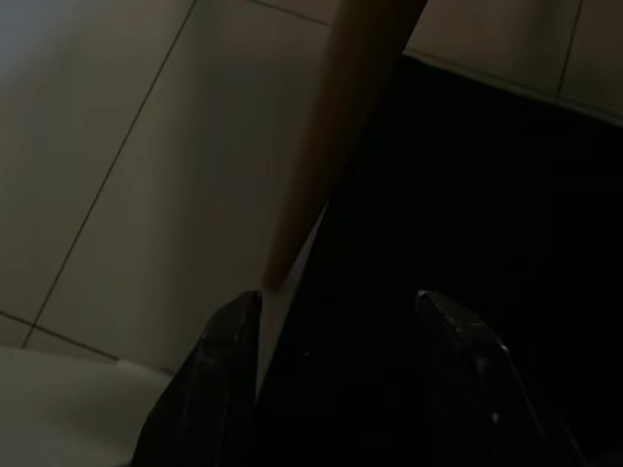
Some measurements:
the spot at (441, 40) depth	87 cm
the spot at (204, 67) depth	84 cm
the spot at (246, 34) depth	86 cm
